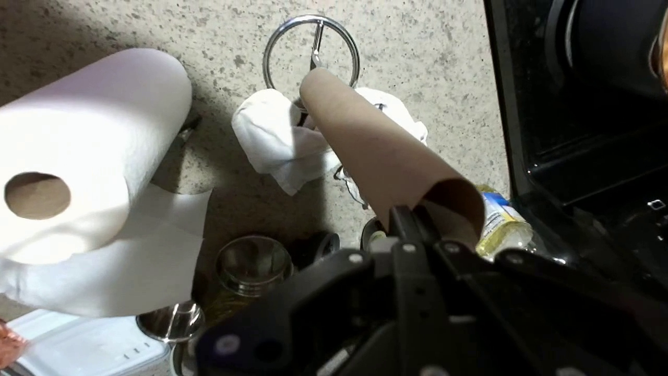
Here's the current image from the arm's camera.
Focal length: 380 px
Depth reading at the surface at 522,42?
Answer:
0.520 m.
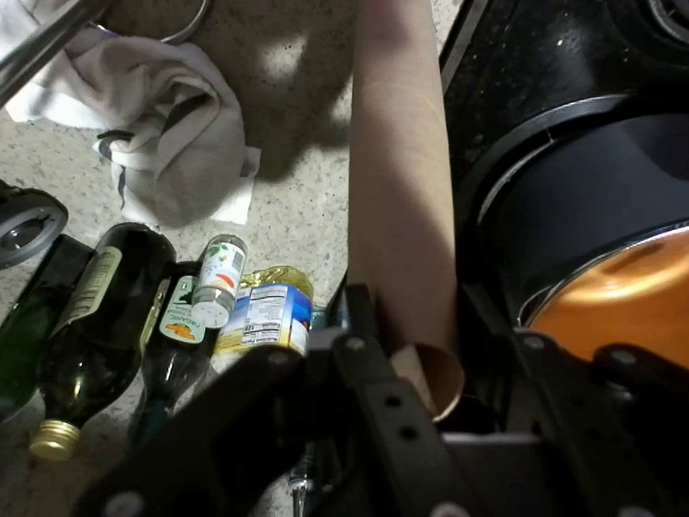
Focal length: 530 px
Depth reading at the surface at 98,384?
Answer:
0.465 m.
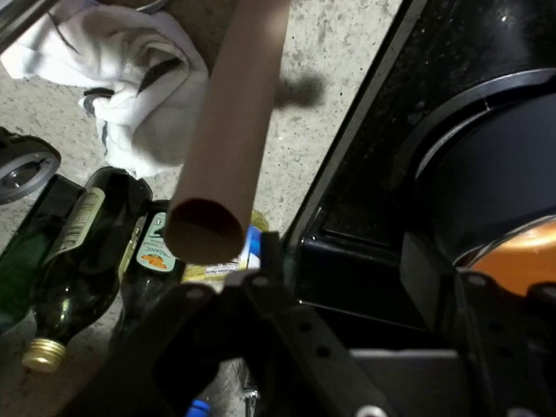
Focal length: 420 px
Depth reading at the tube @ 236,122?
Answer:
0.219 m.
